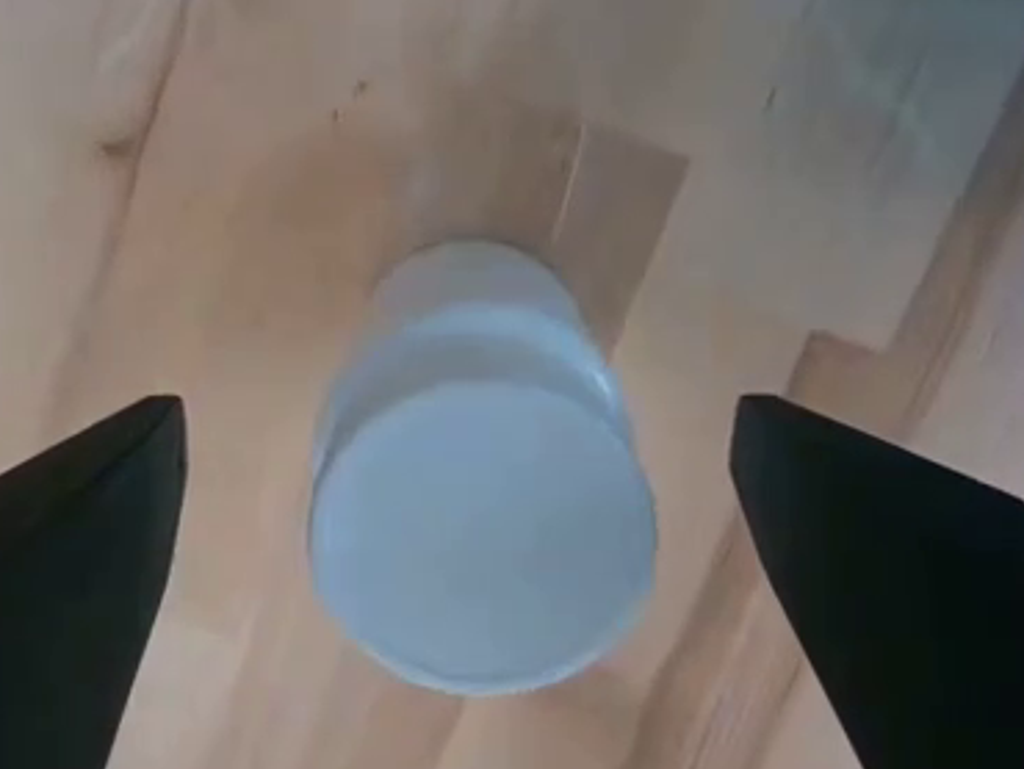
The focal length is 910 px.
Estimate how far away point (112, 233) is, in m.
0.16
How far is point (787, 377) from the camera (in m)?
0.15
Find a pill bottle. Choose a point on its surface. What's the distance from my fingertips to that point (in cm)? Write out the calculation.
Where the fingertips would meet: pixel (484, 449), depth ≈ 10.9 cm
Pill bottle: pixel (482, 471), depth ≈ 8.8 cm
Forward = object depth - fingertip depth = 8.8 - 10.9 = -2.1 cm
Right of the fingertips ≈ -0.2 cm
Down from the fingertips ≈ -0.1 cm
Straight-line distance = sqrt(forward^2 + right^2 + down^2) = sqrt((-2.1)^2 + (-0.2)^2 + (-0.1)^2) = 2.1 cm
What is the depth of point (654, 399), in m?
0.16
